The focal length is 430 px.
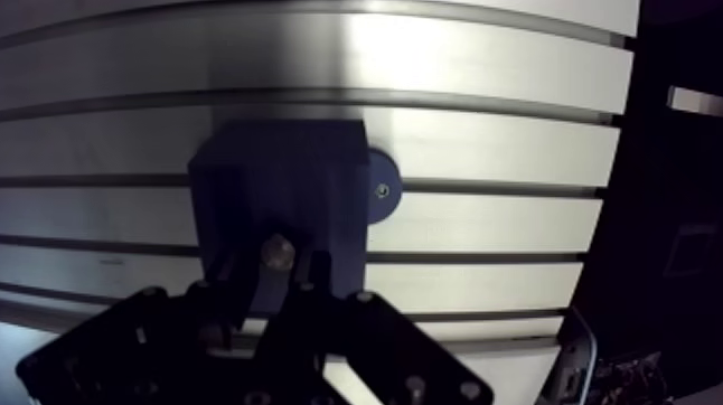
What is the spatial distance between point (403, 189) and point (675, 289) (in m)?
1.959

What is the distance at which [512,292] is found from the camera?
284mm

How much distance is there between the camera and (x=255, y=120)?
226 millimetres

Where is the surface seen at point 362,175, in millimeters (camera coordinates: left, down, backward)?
(0, -11, -168)

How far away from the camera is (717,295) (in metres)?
1.598

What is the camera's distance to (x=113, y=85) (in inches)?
8.38

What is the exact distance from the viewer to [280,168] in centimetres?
16.5

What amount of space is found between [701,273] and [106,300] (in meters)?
2.196

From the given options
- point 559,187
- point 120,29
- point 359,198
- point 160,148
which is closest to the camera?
point 359,198

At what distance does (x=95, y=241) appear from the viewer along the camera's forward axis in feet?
0.845

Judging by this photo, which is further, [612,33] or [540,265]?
[540,265]

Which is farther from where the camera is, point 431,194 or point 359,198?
point 431,194

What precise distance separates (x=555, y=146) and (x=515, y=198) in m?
0.041

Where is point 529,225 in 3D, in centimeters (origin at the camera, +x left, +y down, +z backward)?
(-10.8, 1.4, -26.1)

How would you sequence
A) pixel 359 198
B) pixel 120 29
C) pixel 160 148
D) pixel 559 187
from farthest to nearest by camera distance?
pixel 559 187 > pixel 160 148 > pixel 120 29 > pixel 359 198

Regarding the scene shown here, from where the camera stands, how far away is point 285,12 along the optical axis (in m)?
0.204

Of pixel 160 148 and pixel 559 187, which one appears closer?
pixel 160 148

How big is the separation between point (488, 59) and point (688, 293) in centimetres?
207.7

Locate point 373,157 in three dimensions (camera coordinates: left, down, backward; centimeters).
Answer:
(-0.6, -2.4, -23.1)

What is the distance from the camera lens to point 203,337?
4.39 inches

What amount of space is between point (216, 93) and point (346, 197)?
0.362ft

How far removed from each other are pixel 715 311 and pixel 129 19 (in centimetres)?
256.5

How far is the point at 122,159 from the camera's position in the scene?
23.3 centimetres
